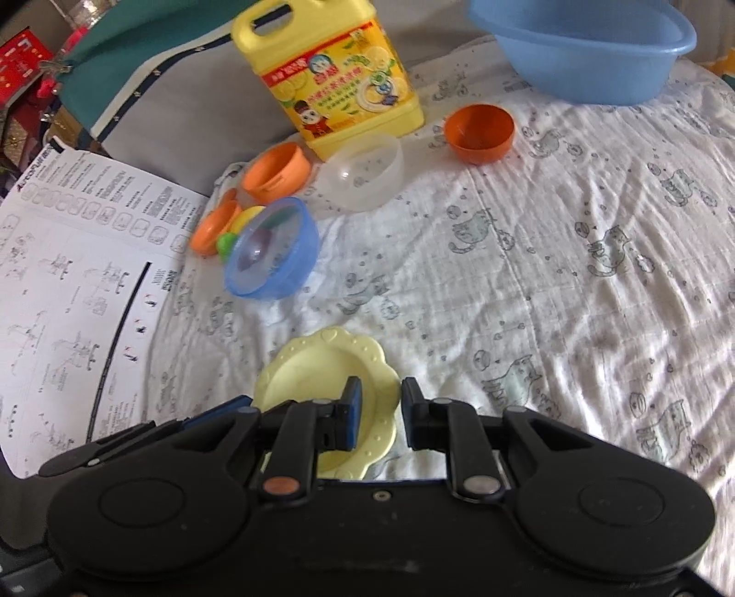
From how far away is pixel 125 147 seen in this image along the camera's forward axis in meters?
0.517

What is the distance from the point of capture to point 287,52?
274 mm

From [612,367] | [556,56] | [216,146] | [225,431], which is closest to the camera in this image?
[225,431]

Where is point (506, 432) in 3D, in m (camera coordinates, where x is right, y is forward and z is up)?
(0.034, 0.082, -0.034)

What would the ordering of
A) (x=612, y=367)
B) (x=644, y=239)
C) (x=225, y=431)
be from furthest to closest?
1. (x=644, y=239)
2. (x=612, y=367)
3. (x=225, y=431)

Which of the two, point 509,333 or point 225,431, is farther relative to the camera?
point 509,333

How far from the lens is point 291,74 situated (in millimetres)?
297

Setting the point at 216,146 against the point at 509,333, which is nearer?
the point at 509,333

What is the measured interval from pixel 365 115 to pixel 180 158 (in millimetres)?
444

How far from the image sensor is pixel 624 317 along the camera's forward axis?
0.173m

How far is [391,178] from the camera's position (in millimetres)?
294

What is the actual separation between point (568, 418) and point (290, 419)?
0.156 m

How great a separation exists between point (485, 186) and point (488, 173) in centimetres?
1.7

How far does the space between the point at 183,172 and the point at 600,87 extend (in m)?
0.713

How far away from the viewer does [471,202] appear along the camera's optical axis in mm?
273

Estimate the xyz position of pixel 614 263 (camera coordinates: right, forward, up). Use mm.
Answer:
(159, 192, 27)

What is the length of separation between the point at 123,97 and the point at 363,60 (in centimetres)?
52.1

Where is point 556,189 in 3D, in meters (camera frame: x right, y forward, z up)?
(0.144, 0.241, 0.092)

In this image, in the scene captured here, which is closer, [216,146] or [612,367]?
[612,367]

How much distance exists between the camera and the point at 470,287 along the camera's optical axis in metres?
0.236

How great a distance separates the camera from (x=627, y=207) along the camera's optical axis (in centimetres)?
20.4

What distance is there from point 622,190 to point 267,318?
0.331 metres

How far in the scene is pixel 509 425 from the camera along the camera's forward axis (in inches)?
3.16
